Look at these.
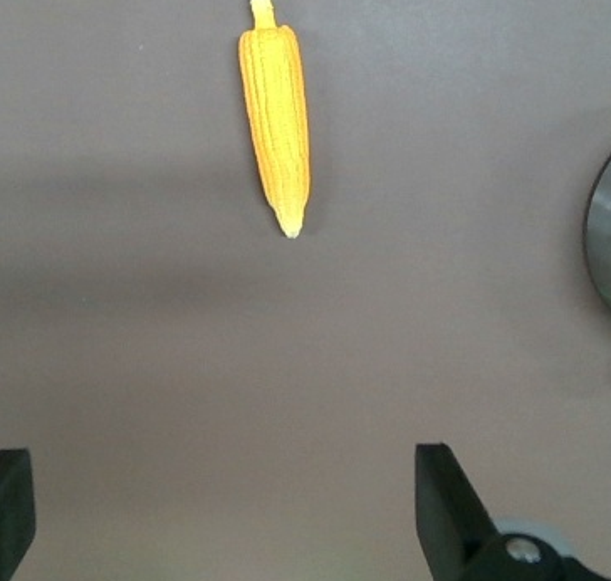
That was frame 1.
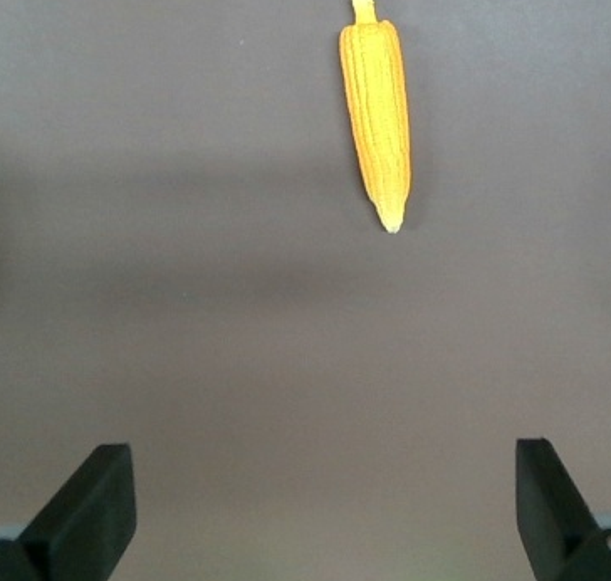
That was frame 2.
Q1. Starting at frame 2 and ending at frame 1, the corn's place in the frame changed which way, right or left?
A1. left

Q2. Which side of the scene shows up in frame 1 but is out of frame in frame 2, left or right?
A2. right

